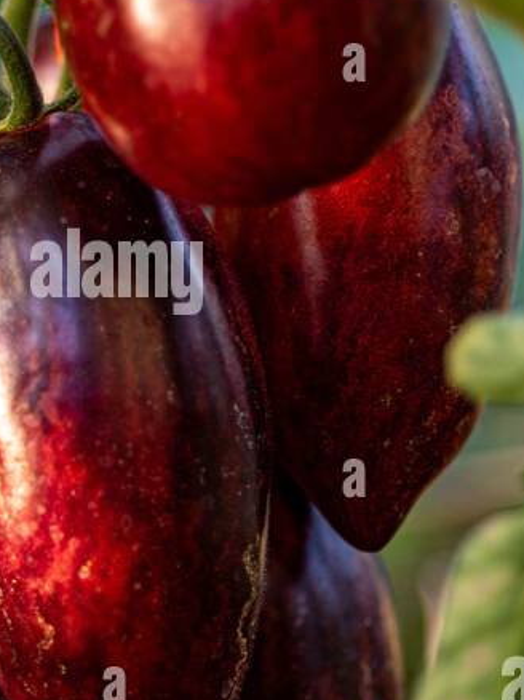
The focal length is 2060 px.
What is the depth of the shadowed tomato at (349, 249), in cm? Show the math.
Opposite edges: (453, 10), (366, 552)
Actual size ≈ 9.0 cm
Size in pixels = √((453 − 366)² + (552 − 10)²) = 549 px
Depth = focal length × actual size / size in pixels = 2060 × 9.0 / 549 = 33.8 cm
